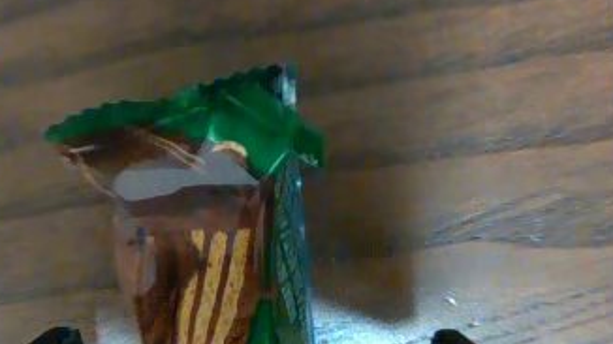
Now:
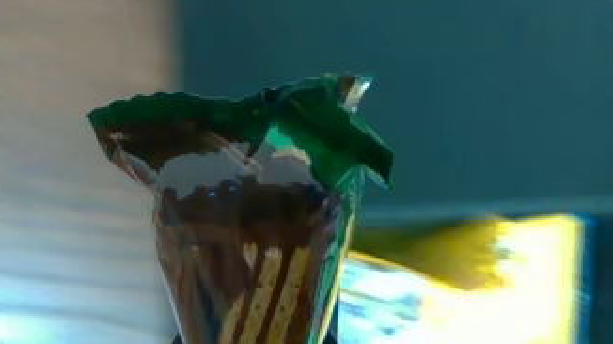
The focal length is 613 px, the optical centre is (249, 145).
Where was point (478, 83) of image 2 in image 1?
out of view
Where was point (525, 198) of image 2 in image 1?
out of view
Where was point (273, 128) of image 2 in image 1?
moved
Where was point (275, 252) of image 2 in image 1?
moved
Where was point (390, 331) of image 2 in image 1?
out of view
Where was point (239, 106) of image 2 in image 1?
on the gripper
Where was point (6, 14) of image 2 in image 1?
out of view
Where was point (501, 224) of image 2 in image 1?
out of view
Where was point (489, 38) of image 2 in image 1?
out of view
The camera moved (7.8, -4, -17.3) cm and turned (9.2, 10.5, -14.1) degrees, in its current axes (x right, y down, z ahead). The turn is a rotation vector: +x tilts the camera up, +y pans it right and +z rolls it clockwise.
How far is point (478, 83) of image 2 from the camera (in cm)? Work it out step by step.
In image 1: out of view, so can't triangulate
Depth ≈ 24.0 cm
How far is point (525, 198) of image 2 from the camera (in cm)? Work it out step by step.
In image 1: out of view, so can't triangulate
Depth ≈ 22.4 cm
